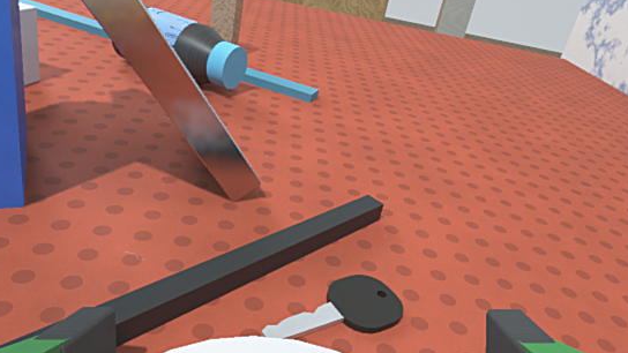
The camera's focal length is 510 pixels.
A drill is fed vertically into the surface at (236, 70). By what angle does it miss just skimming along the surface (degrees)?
around 0°
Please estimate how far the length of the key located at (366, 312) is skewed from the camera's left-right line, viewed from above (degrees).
around 33°
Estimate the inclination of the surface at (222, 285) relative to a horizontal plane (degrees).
around 90°
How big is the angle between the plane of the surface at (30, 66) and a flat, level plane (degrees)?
around 90°
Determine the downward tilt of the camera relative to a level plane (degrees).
around 27°
